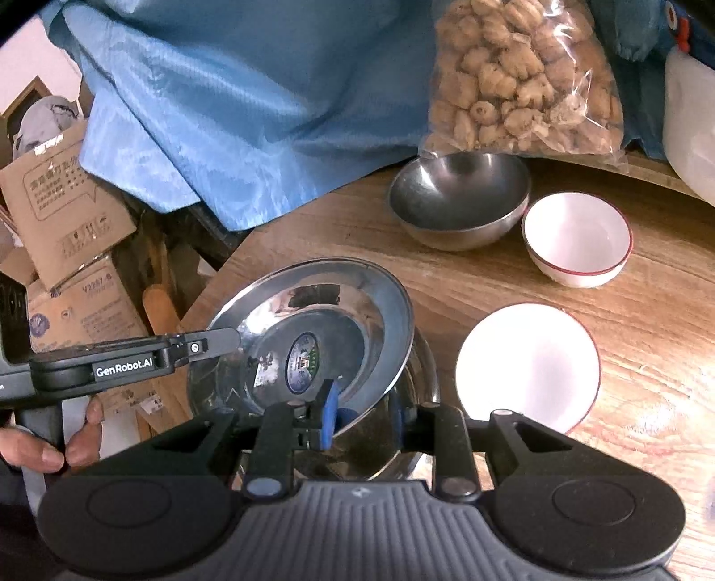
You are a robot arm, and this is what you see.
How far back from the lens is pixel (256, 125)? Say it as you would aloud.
thirty-six centimetres

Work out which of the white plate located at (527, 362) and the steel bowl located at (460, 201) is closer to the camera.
the white plate

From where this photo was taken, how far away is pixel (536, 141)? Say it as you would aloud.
nineteen centimetres

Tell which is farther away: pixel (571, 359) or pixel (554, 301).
pixel (554, 301)

